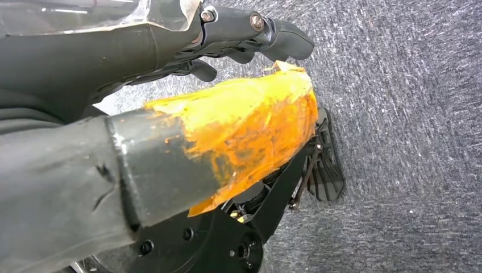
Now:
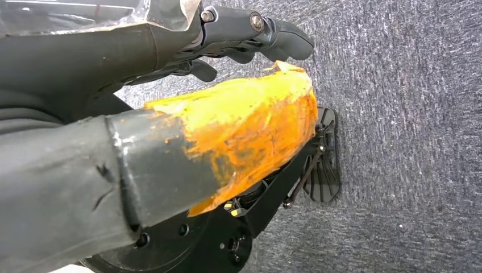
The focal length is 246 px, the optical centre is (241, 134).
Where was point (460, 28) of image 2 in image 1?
[429, 12]
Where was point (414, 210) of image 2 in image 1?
[421, 193]
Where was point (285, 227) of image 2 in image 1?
[296, 233]
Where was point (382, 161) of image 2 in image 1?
[380, 150]
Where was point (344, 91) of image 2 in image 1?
[331, 89]
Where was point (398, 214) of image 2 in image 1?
[406, 200]
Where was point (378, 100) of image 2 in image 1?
[366, 92]
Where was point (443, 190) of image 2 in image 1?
[445, 168]
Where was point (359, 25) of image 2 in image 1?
[334, 25]
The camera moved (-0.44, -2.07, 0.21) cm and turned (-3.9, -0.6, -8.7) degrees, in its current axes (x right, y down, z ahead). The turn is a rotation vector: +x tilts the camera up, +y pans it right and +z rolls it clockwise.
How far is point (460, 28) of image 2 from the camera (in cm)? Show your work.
Match in image 1: (429, 12)
Lens distortion: small
Corrected for the turn = (429, 12) rotated by (3.9, 0.6, 8.7) degrees = (458, 21)
Parallax in y = 21 - 28 = -7 px, too small to triangulate
Estimated depth ≈ 69.3 cm
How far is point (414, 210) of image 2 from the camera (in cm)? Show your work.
Match in image 1: (421, 193)
Lens distortion: small
Corrected for the turn = (421, 193) rotated by (3.9, 0.6, 8.7) degrees = (412, 202)
Parallax in y = 202 - 210 = -8 px, too small to triangulate
Estimated depth ≈ 71.7 cm
